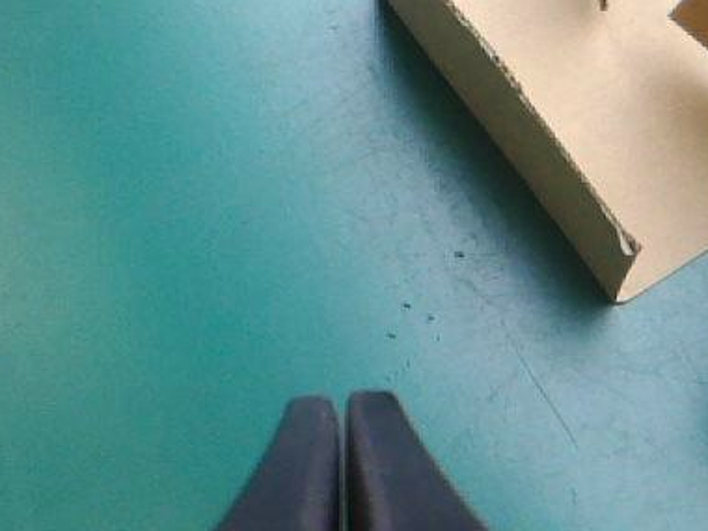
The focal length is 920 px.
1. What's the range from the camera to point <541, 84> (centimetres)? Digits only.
39.0
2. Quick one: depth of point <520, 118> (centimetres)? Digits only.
32.0
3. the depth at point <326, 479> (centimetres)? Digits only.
9.5
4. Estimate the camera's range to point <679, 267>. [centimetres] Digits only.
36.1
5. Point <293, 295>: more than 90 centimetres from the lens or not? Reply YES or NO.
NO
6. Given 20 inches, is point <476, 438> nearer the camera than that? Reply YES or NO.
YES
